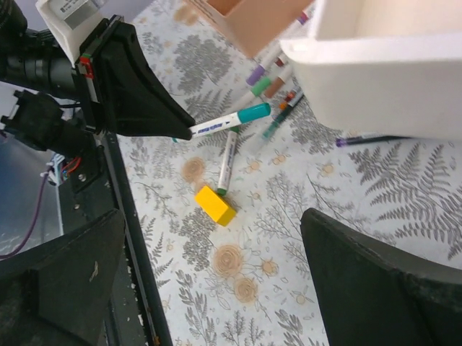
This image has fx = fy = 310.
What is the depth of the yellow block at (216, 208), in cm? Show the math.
True size ≈ 5.5 cm
Edges: (199, 192), (230, 221)
Apparent size = √((230 − 199)² + (221 − 192)²) = 42 px
Distance from the camera = focal length × true size ÷ apparent size = 310 × 5.5 ÷ 42 = 40.6 cm
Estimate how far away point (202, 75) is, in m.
0.533
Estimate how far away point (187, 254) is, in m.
0.418
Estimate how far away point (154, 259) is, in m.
0.440
